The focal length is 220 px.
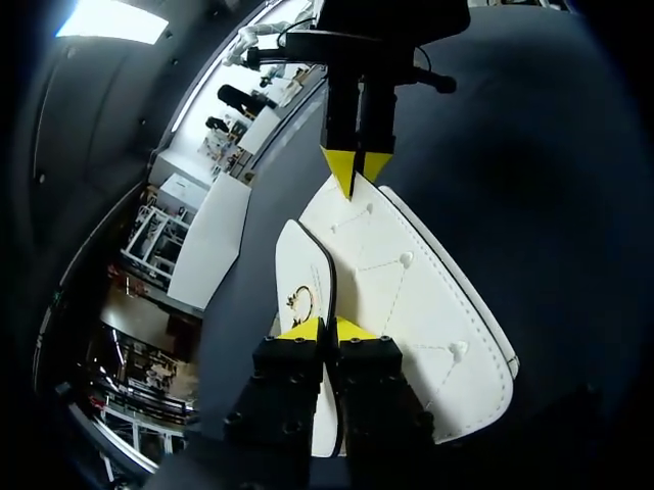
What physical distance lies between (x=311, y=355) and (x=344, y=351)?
13 mm

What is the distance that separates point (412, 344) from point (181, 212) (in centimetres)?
508.3

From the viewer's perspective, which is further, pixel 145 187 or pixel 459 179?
pixel 145 187

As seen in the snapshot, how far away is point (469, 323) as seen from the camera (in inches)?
2.66

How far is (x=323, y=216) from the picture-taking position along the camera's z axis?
0.19 m

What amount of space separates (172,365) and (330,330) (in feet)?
14.66

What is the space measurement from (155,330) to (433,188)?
176.60 inches

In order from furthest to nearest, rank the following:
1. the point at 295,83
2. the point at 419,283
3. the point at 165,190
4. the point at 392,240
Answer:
the point at 165,190 > the point at 295,83 > the point at 392,240 > the point at 419,283

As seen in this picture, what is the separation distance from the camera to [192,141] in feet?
14.66

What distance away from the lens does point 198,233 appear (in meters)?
0.47

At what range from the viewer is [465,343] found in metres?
0.07

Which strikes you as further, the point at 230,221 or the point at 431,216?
the point at 230,221

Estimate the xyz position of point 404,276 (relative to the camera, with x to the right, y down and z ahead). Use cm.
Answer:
(3.9, 1.6, 10.2)

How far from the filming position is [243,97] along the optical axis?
11.620ft

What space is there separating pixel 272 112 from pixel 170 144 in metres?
5.18

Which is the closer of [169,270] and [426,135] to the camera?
[426,135]

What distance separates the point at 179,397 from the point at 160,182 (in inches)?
197.61

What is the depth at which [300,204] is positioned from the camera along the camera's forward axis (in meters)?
0.37

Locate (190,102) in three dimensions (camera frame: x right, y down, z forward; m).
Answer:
(-3.421, -3.551, 3.769)

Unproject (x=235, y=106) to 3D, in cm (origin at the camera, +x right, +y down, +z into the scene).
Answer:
(-193.5, -291.4, 363.7)

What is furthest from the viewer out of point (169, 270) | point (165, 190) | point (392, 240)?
point (165, 190)

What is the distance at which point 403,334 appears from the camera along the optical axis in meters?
0.09

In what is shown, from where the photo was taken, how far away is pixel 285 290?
0.576 feet
